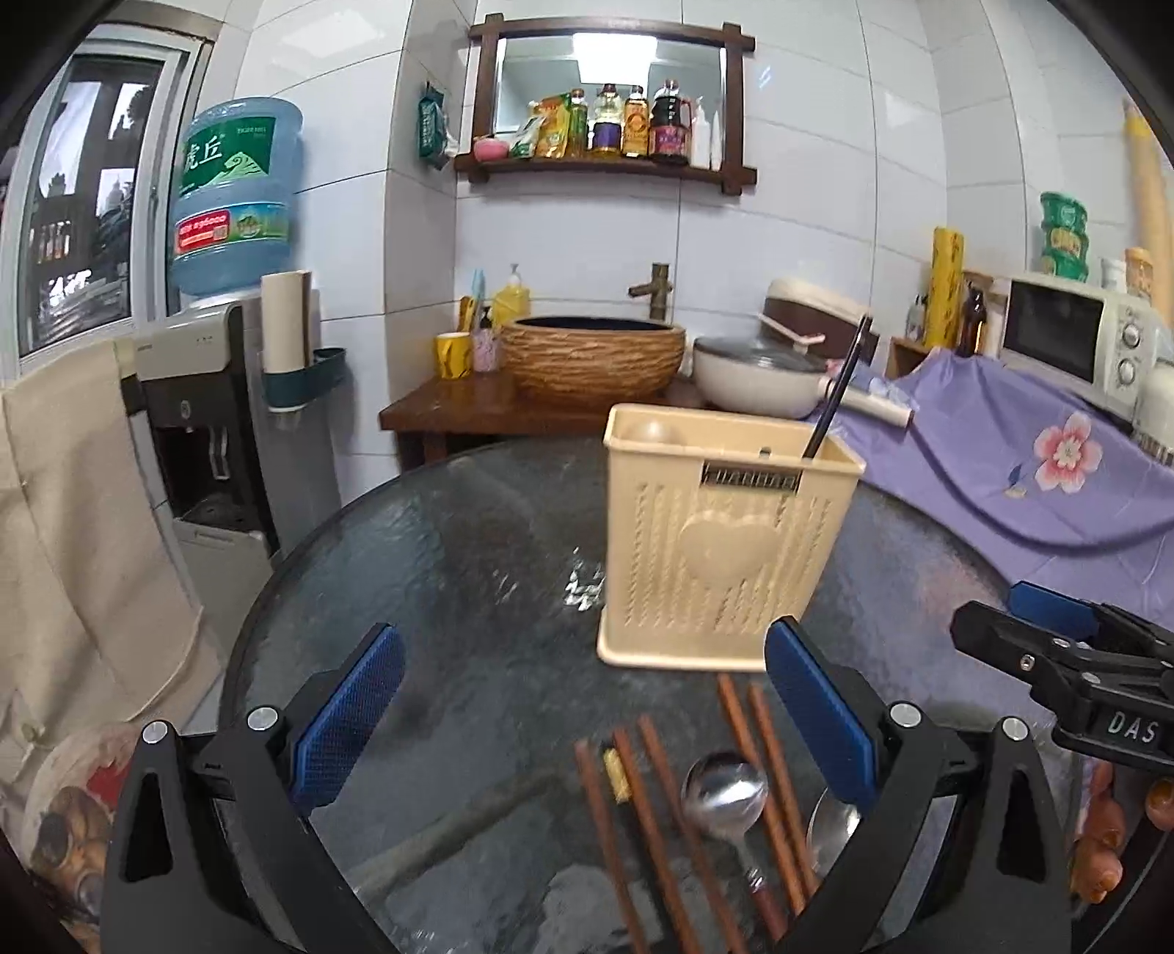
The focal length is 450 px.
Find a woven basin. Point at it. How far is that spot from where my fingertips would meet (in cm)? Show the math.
Where the fingertips would meet: at (585, 610), depth ≈ 13.1 cm
Woven basin: at (591, 357), depth ≈ 75.7 cm
Ahead = object depth - fingertip depth = 75.7 - 13.1 = 62.6 cm
Right of the fingertips ≈ 1.0 cm
Down from the fingertips ≈ -27.1 cm
Total distance = √(ahead² + right² + down²) = √(62.6² + 1.0² + (-27.1)²) = 68.2 cm
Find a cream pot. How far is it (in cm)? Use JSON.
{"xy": [760, 368], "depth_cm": 72.8}
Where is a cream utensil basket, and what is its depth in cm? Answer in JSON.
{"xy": [723, 540], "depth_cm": 23.3}
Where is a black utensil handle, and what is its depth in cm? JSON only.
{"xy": [837, 386], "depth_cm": 25.7}
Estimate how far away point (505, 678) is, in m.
0.273
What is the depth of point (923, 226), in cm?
90.0
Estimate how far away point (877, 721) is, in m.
0.062
